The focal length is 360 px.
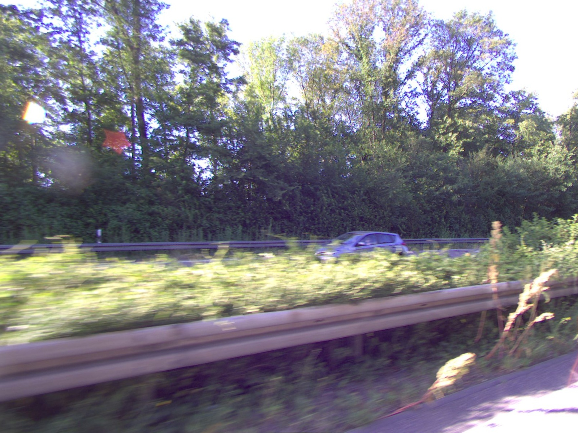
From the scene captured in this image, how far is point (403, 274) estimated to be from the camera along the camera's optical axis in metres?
3.64

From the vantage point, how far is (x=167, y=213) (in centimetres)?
1847

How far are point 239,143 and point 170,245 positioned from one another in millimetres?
7338

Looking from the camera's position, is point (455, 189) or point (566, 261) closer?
point (566, 261)

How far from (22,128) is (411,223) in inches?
961

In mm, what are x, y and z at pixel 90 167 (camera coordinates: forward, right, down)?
(17150, -9366, -2229)

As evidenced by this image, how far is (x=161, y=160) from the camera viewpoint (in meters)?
19.2

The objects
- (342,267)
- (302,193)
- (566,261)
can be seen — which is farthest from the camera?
(302,193)

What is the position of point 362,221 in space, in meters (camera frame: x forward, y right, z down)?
(24.89, 5.20, 0.36)

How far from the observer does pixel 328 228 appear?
23.6 m

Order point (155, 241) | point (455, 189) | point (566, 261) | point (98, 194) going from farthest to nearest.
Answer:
point (455, 189) → point (98, 194) → point (155, 241) → point (566, 261)

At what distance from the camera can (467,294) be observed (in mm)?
4147

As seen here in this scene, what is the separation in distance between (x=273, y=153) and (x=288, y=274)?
17.6m

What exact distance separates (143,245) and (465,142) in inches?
1577

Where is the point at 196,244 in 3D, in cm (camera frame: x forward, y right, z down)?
(1715, -440, 130)

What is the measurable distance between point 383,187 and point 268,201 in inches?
474

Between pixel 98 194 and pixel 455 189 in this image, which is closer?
pixel 98 194

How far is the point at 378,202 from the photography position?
26440 mm

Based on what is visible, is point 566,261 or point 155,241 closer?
point 566,261

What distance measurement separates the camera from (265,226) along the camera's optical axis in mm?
21308

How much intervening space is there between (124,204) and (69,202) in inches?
88.3

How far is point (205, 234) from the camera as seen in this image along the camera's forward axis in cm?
1926

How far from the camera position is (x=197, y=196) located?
20.1m
